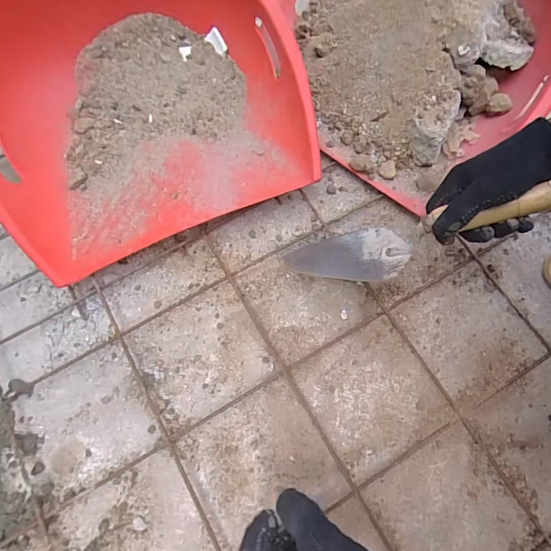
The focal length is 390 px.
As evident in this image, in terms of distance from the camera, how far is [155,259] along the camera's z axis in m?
0.590

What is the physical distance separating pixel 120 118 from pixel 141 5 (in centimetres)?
17.2

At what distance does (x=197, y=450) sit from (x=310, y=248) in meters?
0.277

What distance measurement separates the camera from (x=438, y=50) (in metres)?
0.516

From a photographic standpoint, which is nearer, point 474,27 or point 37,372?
point 474,27

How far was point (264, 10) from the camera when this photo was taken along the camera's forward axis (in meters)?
0.555

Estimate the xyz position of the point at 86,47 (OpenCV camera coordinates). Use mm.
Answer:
(-283, -353, 681)

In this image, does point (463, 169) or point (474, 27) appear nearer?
point (463, 169)

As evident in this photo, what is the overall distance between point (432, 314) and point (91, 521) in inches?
18.67

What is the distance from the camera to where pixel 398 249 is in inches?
17.73

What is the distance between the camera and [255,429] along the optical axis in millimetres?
479

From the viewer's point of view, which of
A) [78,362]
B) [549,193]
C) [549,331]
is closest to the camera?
[549,193]

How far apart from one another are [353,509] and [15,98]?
72.7 centimetres

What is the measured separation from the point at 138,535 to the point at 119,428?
4.76 inches

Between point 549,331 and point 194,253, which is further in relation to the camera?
point 194,253

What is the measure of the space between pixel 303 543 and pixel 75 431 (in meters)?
0.358

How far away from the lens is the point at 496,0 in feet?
1.807

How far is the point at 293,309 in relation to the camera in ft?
1.739

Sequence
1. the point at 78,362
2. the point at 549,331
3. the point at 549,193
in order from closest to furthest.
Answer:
1. the point at 549,193
2. the point at 549,331
3. the point at 78,362

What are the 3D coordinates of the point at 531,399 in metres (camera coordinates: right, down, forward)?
(0.318, 0.154, 0.434)

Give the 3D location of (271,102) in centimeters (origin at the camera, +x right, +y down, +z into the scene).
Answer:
(0.2, -25.8, 60.5)

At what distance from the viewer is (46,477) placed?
50.3cm

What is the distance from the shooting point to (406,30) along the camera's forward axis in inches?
20.67
